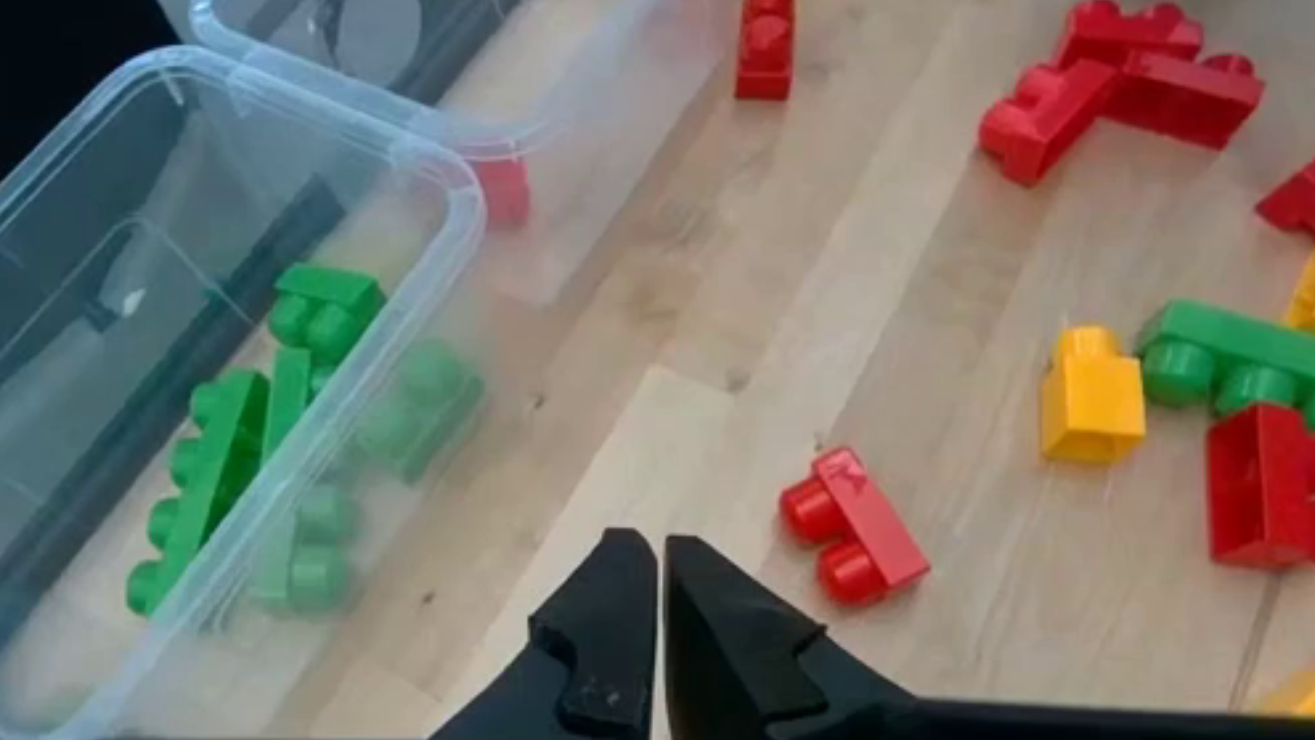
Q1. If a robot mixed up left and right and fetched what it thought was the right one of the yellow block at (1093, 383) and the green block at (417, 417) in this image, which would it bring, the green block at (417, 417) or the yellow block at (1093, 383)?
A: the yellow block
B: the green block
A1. B

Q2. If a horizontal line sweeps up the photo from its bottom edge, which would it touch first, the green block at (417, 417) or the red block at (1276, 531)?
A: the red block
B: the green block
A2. A

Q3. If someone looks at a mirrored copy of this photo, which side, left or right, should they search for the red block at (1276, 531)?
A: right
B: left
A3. B

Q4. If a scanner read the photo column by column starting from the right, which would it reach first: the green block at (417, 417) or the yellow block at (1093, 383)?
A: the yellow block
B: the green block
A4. A

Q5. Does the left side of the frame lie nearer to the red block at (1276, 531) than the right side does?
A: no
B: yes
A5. A

